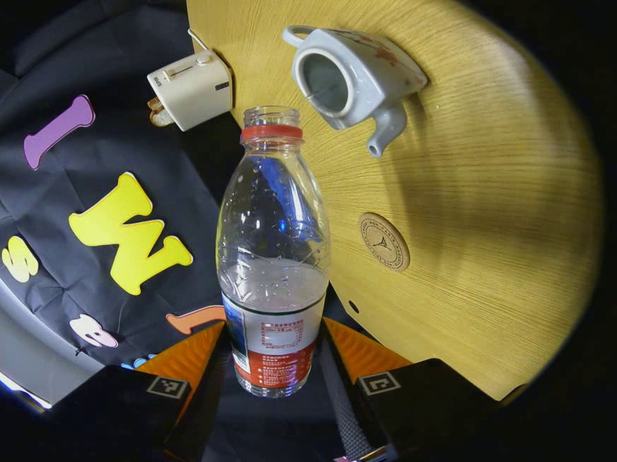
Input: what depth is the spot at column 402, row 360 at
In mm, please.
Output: 85 mm
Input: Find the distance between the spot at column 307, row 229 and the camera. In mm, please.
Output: 101 mm
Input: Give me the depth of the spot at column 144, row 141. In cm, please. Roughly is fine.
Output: 47 cm
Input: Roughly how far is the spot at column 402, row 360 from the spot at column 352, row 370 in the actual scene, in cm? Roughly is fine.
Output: 3 cm
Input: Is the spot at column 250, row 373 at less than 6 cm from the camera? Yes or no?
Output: no
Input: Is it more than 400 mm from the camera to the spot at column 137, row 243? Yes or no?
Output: yes
